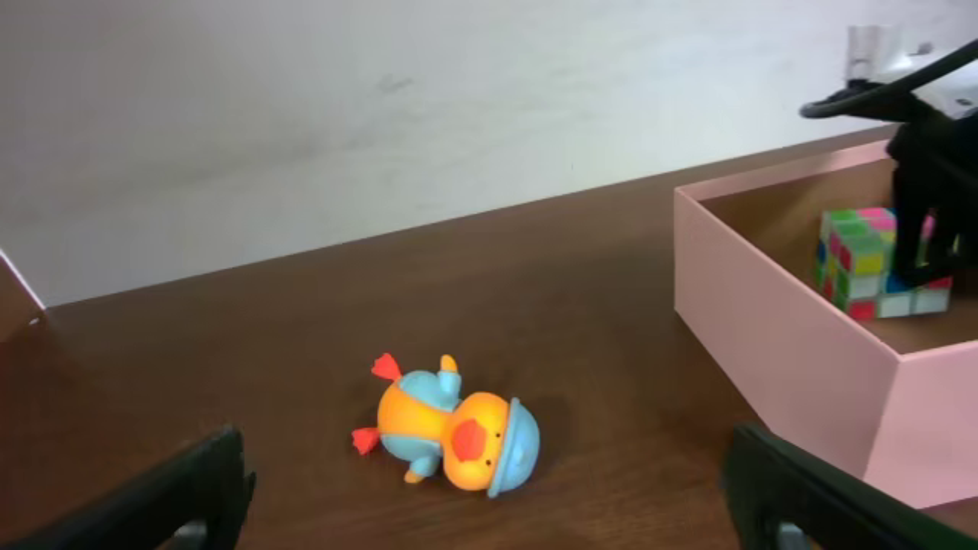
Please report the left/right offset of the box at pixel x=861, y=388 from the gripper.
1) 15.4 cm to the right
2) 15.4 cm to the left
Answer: 1
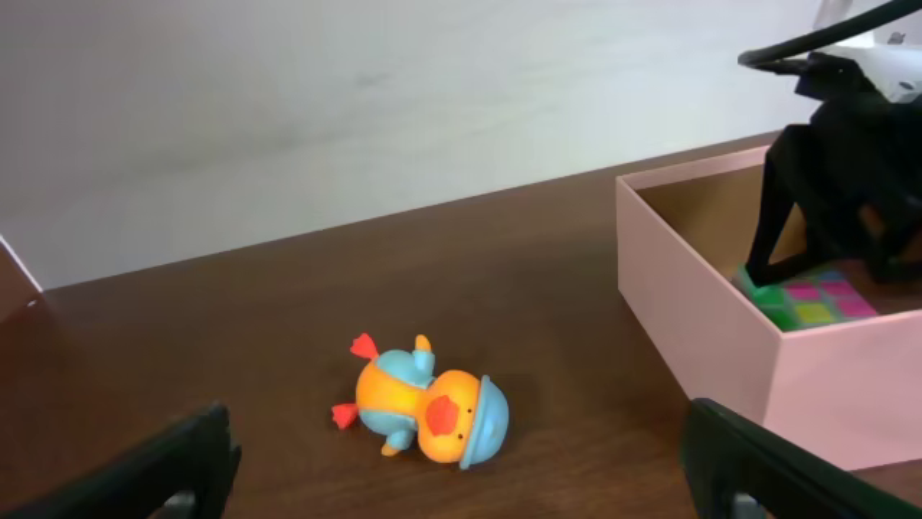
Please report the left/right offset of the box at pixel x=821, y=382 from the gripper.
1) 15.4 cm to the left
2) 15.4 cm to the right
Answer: 2
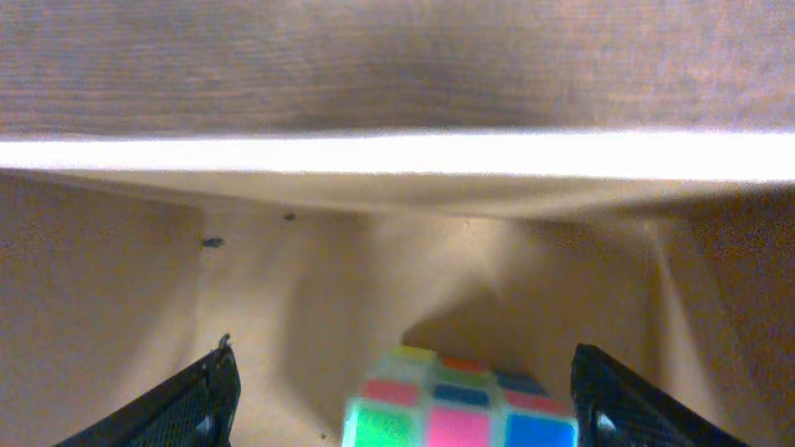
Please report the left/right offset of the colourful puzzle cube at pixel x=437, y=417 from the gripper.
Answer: 1.2 cm to the right
